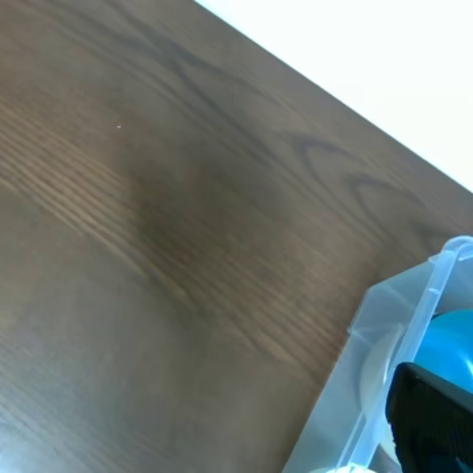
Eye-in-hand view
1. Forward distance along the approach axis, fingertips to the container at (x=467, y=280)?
28.1 cm.
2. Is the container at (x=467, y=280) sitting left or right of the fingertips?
Right.
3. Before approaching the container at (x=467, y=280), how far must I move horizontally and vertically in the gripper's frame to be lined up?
28.3 cm to the right, 14.7 cm down.
